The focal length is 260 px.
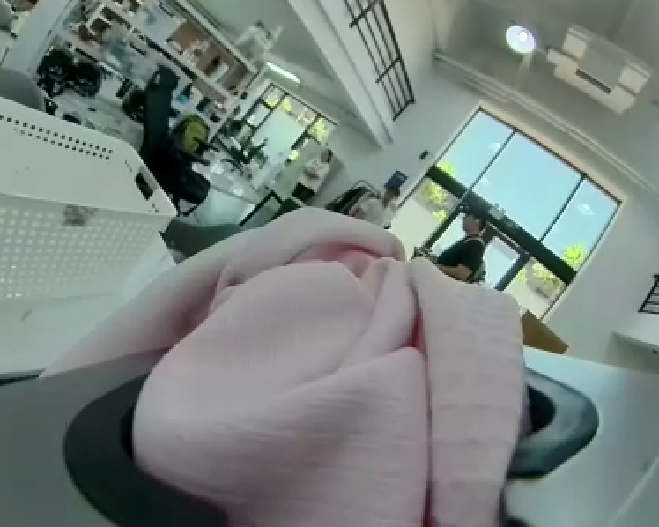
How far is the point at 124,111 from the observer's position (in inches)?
82.64

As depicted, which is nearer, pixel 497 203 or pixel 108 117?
pixel 108 117

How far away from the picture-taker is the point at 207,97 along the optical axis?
2.663 m

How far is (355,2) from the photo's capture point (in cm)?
252.0

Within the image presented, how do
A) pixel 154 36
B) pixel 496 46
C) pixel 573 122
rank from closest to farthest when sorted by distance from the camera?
pixel 154 36, pixel 573 122, pixel 496 46

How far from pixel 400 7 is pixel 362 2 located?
0.986 m

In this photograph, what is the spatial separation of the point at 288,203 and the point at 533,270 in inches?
184.85

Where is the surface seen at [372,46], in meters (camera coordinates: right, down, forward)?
(0.658, -3.394, 3.297)

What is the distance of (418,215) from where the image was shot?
5.210 metres

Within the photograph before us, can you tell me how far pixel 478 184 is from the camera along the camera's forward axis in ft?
15.354

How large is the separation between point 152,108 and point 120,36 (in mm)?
1118

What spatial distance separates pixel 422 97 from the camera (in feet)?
16.187

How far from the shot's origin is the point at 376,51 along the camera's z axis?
11.259 ft

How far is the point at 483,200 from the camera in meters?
4.652

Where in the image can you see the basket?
(50,217)

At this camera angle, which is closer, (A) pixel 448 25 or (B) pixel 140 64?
(B) pixel 140 64

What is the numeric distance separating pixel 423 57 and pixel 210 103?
442.9 cm

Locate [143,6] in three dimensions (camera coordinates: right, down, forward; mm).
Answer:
(-1738, -2168, 1418)
